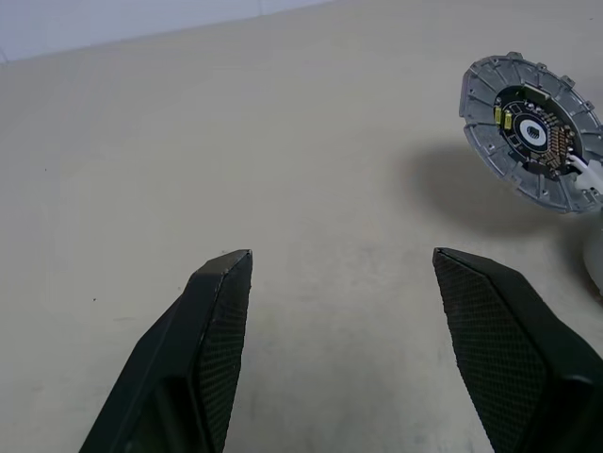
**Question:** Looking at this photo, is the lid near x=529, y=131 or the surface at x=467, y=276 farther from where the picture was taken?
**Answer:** The lid near x=529, y=131

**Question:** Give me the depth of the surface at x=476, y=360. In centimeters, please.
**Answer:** 8.0 centimeters

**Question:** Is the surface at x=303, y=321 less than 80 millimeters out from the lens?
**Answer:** Nope

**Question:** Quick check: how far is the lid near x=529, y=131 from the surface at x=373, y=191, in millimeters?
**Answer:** 83 millimeters

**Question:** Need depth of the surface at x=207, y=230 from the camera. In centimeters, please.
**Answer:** 19.9 centimeters

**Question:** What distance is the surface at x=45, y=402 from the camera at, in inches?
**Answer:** 5.4 inches

